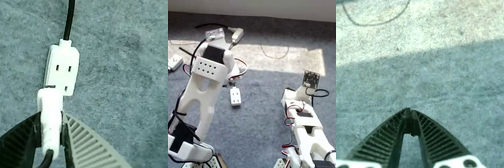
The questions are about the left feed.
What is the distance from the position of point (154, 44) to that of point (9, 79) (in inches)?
6.13

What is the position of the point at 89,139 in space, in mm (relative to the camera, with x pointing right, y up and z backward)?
(3, -26, -103)

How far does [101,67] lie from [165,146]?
0.13 metres

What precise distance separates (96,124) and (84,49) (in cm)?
9.0

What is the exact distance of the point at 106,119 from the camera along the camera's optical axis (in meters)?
0.26

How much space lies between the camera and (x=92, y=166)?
0.09 metres

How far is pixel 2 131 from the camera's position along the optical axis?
0.24m

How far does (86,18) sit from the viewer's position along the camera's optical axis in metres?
0.22

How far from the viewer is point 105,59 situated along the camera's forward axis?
0.23 m

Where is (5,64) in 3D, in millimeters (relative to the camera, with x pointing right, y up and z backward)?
(-81, 20, -217)

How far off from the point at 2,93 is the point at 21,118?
3.6 centimetres

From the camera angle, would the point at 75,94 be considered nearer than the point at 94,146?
No

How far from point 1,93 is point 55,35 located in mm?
85

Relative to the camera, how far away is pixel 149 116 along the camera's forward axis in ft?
0.87

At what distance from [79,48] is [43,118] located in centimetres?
12.2

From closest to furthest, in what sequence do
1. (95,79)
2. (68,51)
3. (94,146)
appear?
(94,146), (68,51), (95,79)

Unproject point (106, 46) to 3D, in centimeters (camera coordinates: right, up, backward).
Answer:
(2.3, 3.8, -22.9)

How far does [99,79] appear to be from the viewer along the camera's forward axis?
0.786 ft

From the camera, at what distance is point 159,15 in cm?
22.9

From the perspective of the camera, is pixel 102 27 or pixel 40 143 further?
pixel 102 27

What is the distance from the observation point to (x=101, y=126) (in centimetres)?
25.8

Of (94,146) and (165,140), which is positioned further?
(165,140)

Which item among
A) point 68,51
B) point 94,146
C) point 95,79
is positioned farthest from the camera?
point 95,79
